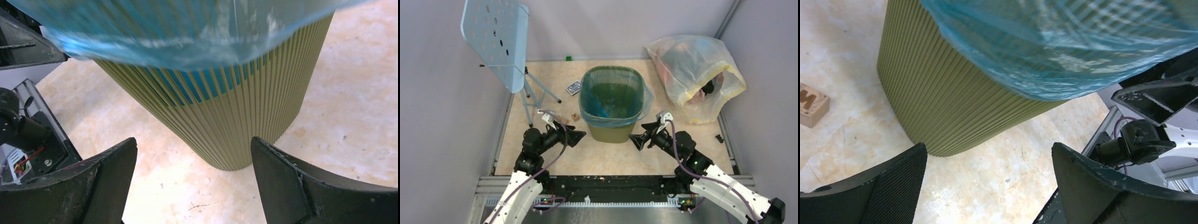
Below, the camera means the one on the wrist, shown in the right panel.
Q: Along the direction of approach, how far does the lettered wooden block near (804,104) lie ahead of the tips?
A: 6.9 cm
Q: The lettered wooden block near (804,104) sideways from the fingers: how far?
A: Left by 18.7 cm
